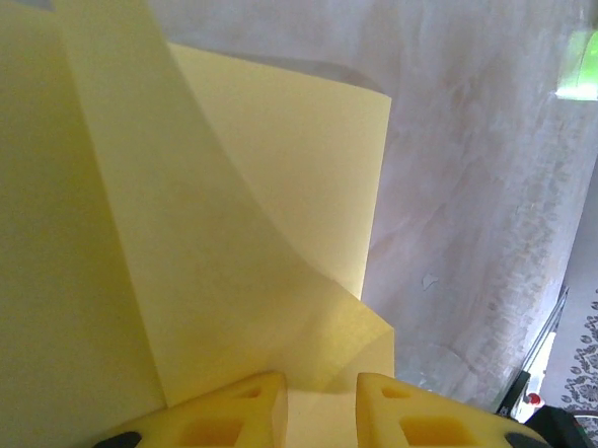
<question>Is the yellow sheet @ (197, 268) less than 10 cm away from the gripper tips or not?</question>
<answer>yep</answer>
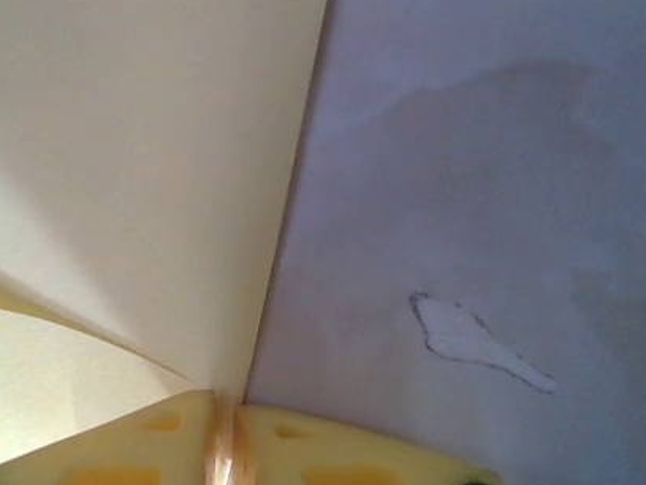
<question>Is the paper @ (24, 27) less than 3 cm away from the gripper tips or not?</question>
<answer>nope</answer>
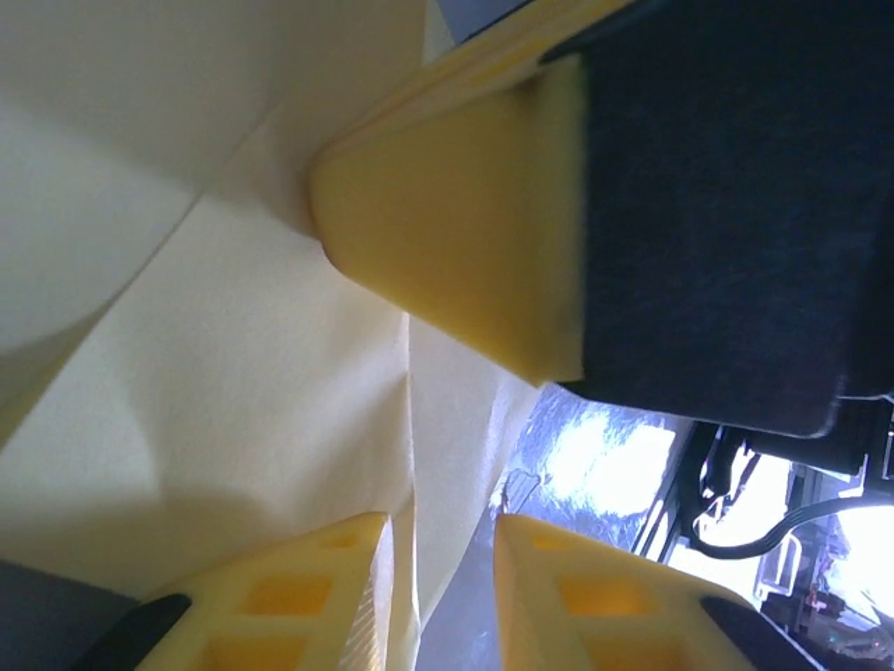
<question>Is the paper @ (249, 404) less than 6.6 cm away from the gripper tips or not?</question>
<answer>yep</answer>
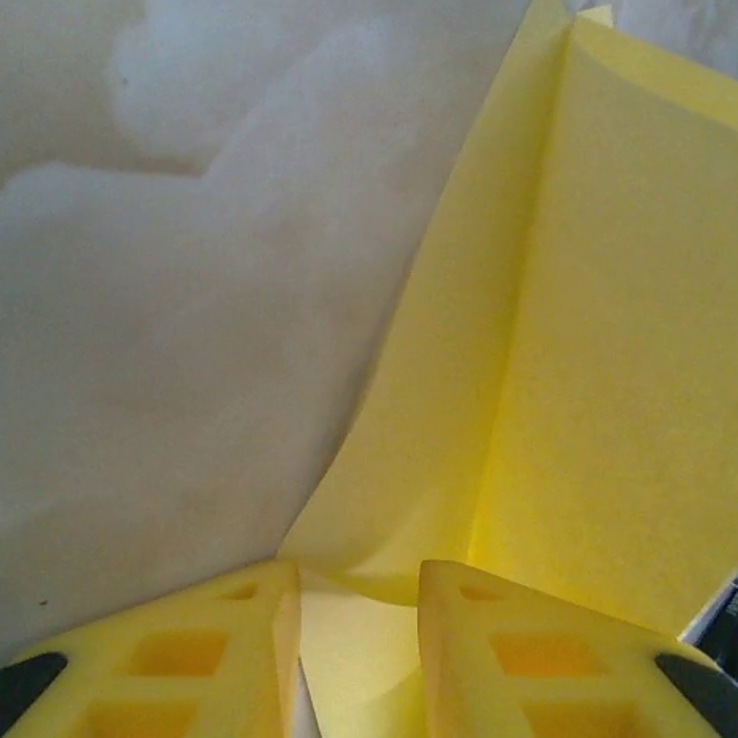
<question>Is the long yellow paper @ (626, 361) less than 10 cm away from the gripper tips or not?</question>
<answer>yep</answer>
